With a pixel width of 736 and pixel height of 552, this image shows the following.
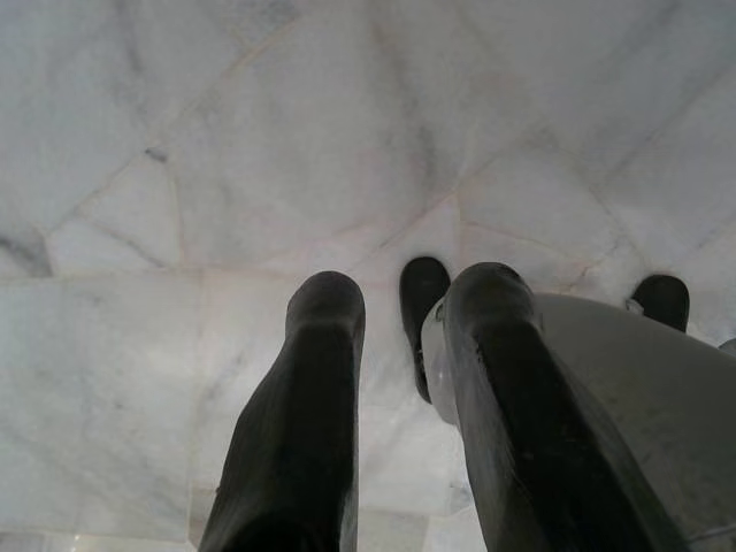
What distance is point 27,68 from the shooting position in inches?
23.85

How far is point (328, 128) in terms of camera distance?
0.587 m

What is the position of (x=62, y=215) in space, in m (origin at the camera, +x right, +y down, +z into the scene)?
(-0.411, -0.079, 0.619)

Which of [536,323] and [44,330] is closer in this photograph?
[536,323]

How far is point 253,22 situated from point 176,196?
0.783 ft

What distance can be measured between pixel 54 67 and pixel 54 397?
1.447ft

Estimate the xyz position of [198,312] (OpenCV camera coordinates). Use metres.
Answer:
(-0.229, 0.049, 0.618)

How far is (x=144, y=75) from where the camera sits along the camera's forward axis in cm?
59.6

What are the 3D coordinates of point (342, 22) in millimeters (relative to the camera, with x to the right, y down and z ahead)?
(-36, -311, 574)

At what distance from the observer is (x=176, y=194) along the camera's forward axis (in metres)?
0.606

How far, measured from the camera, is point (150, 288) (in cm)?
62.0

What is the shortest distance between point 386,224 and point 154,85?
34.6 cm

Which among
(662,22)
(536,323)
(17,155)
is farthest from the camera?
(17,155)

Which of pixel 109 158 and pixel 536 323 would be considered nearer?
pixel 536 323

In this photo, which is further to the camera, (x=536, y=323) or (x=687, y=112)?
(x=687, y=112)

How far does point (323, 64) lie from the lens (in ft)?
1.903

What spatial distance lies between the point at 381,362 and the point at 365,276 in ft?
0.376

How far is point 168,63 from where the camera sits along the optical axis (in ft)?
1.943

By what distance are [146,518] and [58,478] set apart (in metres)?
0.137

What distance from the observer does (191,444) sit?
0.638 m

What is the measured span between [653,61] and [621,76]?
41mm

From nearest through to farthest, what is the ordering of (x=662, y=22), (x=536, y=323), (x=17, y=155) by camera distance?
(x=536, y=323)
(x=662, y=22)
(x=17, y=155)

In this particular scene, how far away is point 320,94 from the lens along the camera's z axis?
1.915 ft
